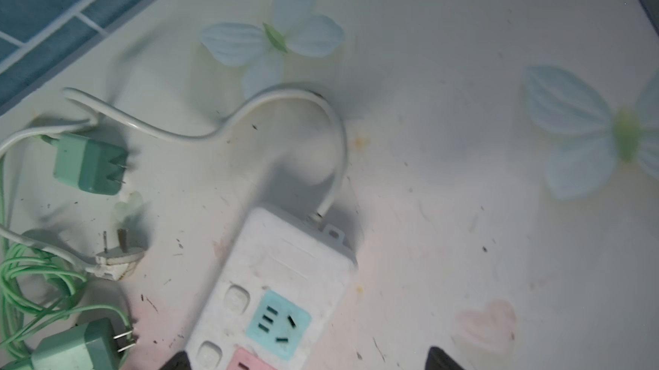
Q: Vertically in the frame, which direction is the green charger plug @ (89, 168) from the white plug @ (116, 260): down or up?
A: Up.
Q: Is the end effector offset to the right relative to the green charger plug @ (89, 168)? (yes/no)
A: Yes.
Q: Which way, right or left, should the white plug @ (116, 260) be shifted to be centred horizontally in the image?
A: Right.
